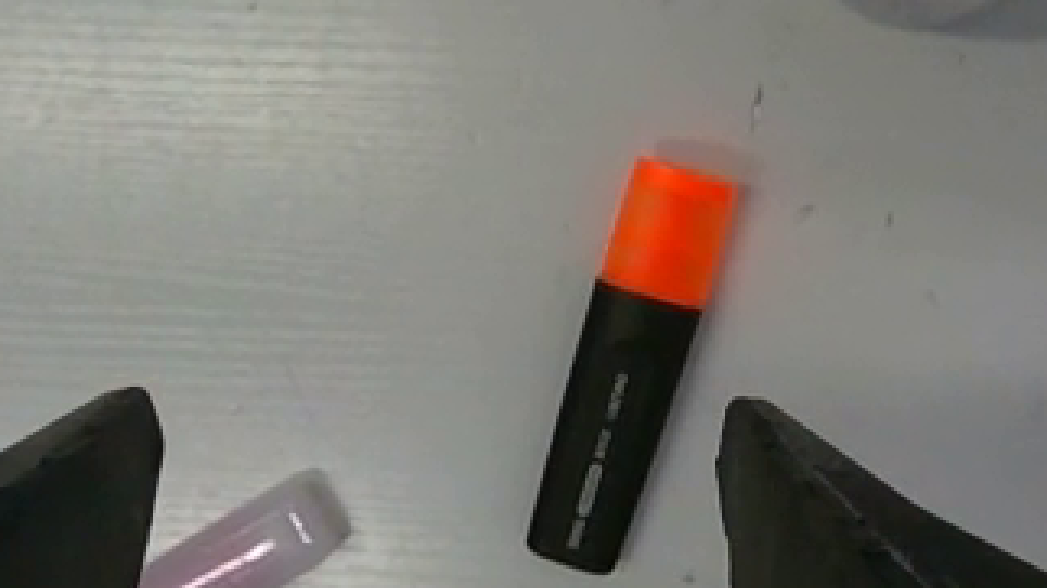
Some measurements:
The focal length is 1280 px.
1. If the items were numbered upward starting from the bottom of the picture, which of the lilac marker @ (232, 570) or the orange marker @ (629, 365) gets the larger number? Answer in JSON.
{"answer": "the orange marker"}
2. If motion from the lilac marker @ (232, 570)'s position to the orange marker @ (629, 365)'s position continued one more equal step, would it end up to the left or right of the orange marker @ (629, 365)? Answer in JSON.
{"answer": "right"}
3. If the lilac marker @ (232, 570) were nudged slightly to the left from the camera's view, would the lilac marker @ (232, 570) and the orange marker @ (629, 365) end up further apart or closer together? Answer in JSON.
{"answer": "further apart"}
